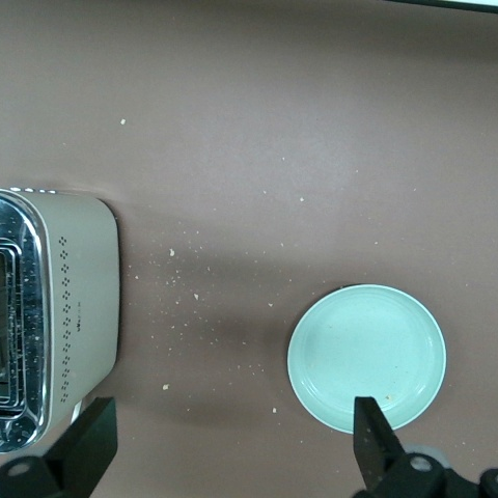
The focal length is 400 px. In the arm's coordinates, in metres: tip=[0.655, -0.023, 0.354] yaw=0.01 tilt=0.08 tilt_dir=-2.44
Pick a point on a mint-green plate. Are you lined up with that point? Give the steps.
Mint-green plate: at (367, 341)
Spot straight below the gripper: (271, 262)
Gap right in the image ≈ 0.124 m
Gap up in the image ≈ -0.104 m
Image right, in the arm's axes = (cos(yaw), sin(yaw)) = (cos(0.01), sin(0.01)) = (1.000, 0.010)
Image up, in the arm's axes = (-sin(yaw), cos(yaw)) = (-0.010, 1.000)
Move = gap right × image right + gap up × image up = 0.124 × (1.000, 0.010) + (-0.104) × (-0.010, 1.000) = (0.125, -0.103) m
Goal = tip + move = (0.655, -0.023) + (0.125, -0.103) = (0.780, -0.126) m
Distance to move = √(0.125² + (-0.103)²) = 0.162 m
Lined up (within 0.02 m)? 0.162 ≥ 0.02, so no
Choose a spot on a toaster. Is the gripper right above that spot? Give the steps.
Toaster: at (24, 269)
Spot straight below the gripper: (271, 262)
Gap right in the image ≈ -0.207 m
Gap up in the image ≈ 0.026 m
Image right, in the arm's axes = (cos(yaw), sin(yaw)) = (cos(0.01), sin(0.01)) = (1.000, 0.010)
Image up, in the arm's axes = (-sin(yaw), cos(yaw)) = (-0.010, 1.000)
Move = gap right × image right + gap up × image up = -0.207 × (1.000, 0.010) + 0.026 × (-0.010, 1.000) = (-0.207, 0.024) m
Goal = tip + move = (0.655, -0.023) + (-0.207, 0.024) = (0.448, 0.001) m
Distance to move = √((-0.207)² + 0.024²) = 0.208 m
Lined up (within 0.02 m)? 0.208 ≥ 0.02, so no
